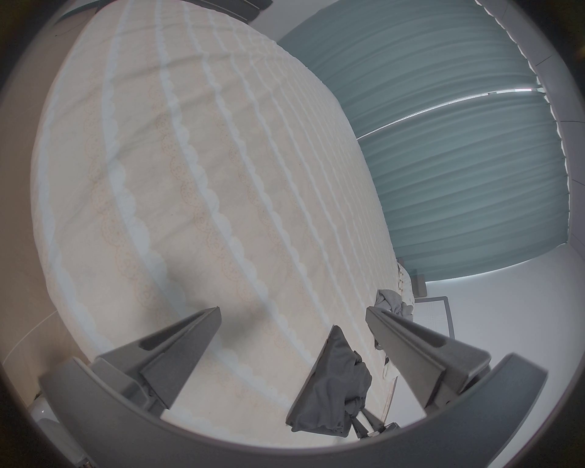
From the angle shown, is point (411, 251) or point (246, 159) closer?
point (246, 159)

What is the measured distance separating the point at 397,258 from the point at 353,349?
1.635 meters

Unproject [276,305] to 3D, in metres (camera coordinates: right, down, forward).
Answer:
(-0.020, 0.090, 0.190)

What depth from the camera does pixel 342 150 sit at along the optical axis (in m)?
0.602

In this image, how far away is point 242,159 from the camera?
0.195 m

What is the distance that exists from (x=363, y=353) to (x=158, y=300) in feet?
1.725

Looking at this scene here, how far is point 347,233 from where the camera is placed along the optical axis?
1.371ft

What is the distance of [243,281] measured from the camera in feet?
0.536

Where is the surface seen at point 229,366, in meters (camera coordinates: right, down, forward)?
(-0.064, 0.134, 0.125)

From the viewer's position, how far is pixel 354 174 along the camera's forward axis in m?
0.651

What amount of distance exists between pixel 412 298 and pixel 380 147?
1429 millimetres

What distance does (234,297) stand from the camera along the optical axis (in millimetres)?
151

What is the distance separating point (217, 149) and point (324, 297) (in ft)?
0.939

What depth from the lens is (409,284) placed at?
43.03 inches

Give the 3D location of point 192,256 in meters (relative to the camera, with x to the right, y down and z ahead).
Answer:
(-0.090, 0.021, 0.129)

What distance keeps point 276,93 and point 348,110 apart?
140.8 centimetres

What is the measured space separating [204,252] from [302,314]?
165 mm

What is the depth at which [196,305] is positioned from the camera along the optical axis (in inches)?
4.77

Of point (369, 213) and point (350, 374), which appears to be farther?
point (369, 213)

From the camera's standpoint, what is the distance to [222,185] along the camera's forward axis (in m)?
0.167

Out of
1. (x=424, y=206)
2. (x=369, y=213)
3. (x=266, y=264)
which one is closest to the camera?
(x=266, y=264)

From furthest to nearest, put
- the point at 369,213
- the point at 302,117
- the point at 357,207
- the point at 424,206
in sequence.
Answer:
1. the point at 424,206
2. the point at 369,213
3. the point at 357,207
4. the point at 302,117

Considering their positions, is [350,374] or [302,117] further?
[302,117]
